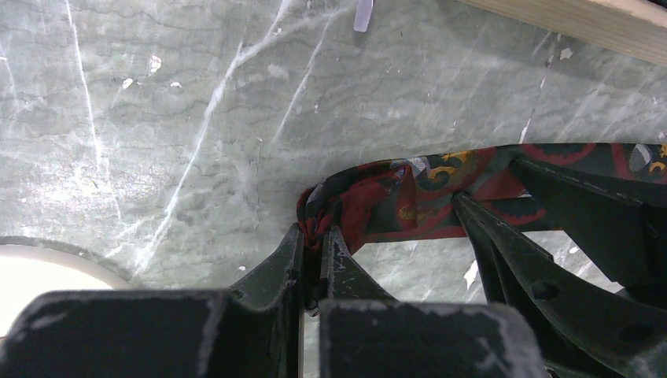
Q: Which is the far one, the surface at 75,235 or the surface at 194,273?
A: surface at 194,273
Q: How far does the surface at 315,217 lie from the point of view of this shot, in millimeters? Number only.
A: 143
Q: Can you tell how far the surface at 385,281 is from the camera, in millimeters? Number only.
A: 206
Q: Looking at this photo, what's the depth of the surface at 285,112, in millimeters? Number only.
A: 153
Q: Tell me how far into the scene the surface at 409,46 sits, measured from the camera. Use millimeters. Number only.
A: 158
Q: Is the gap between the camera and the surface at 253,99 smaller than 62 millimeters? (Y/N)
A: N
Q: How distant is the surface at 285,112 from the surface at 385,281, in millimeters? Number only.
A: 118
